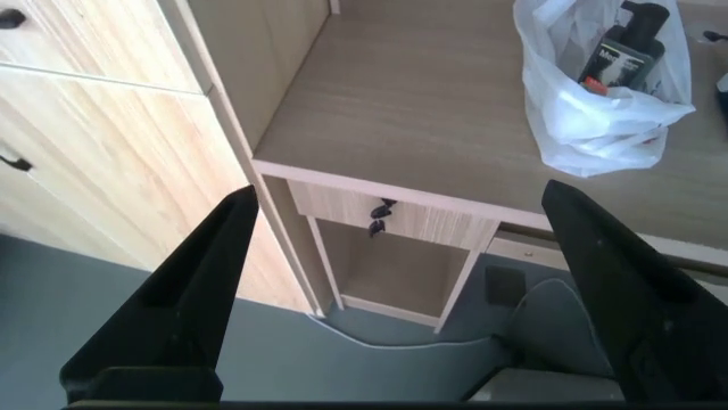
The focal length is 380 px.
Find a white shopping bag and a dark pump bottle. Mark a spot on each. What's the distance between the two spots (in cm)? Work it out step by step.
White shopping bag: at (569, 108), depth ~ 35.8 cm
Dark pump bottle: at (626, 51), depth ~ 38.1 cm
Offset across the image ~ 9.7 cm
Depth offset = 38.1 - 35.8 = 2.3 cm
Total distance = sqrt(offset across the image**2 + depth offset**2) = sqrt(9.7**2 + 2.3**2) = 10.0 cm
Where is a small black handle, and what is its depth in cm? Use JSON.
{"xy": [381, 214], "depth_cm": 44.3}
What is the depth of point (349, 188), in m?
0.43
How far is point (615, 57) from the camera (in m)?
0.39
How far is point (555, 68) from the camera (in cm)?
37.0
